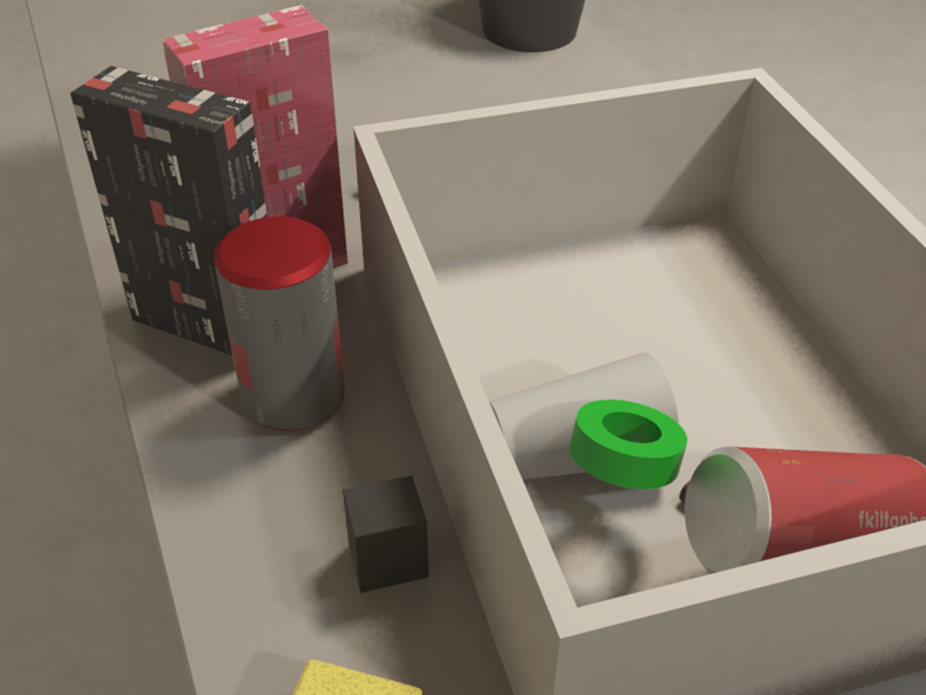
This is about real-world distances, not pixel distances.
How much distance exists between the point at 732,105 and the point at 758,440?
256 mm

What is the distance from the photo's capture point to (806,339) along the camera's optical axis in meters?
0.720

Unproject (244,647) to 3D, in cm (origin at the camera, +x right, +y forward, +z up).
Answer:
(-11.3, 54.7, -15.6)

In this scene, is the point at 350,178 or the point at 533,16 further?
the point at 533,16

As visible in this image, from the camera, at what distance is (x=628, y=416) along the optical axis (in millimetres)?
570

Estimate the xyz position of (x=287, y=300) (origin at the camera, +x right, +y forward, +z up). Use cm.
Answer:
(-9.8, 58.5, 2.6)

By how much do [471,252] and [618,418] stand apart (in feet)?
0.824

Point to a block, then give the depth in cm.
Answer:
(386, 533), 54.3 cm

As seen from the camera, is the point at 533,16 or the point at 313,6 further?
the point at 313,6

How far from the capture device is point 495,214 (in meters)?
0.765

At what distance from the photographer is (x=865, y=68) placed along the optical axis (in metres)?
2.335

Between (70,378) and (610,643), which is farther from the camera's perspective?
(70,378)

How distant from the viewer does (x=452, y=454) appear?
1.864 feet

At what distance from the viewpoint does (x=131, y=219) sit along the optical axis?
66.4 cm

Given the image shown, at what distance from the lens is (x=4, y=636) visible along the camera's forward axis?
127.3 cm

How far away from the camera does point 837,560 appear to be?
443 millimetres

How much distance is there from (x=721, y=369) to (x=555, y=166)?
0.610 ft

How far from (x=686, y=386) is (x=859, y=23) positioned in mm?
2133
